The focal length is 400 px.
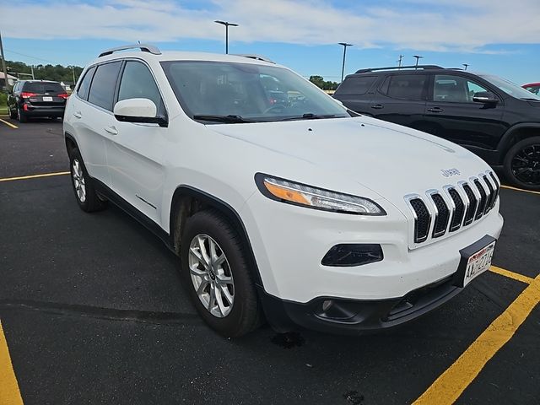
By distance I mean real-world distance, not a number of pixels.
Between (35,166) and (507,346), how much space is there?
7573 millimetres

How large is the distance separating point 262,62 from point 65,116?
2.60m

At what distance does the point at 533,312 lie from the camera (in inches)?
109

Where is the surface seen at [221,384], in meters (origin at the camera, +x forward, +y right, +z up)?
(2.06, -0.25, -0.95)

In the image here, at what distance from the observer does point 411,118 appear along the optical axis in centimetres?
693

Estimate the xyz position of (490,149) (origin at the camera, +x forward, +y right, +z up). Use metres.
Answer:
(6.27, 3.49, 0.83)

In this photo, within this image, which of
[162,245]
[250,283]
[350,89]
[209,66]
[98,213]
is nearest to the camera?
[250,283]

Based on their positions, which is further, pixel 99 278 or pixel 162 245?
pixel 162 245

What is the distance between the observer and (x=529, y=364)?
224cm

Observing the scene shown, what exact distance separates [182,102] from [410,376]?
2159 millimetres

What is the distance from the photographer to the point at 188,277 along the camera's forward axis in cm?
260

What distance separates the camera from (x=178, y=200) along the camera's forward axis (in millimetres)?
2559

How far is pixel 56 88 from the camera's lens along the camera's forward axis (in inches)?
589

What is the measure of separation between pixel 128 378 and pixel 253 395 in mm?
665

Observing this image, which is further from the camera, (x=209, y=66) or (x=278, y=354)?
(x=209, y=66)

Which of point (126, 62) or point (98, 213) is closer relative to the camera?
point (126, 62)

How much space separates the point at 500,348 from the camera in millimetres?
2389

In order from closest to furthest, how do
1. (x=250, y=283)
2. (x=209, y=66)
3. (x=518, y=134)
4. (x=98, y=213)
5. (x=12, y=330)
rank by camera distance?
(x=250, y=283) < (x=12, y=330) < (x=209, y=66) < (x=98, y=213) < (x=518, y=134)

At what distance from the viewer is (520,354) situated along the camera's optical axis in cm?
233

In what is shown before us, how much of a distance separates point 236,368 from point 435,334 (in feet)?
4.19

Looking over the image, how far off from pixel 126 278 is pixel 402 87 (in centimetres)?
598

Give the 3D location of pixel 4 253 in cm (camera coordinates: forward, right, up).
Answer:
(352, -235, -45)

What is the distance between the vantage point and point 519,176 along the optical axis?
6176 millimetres
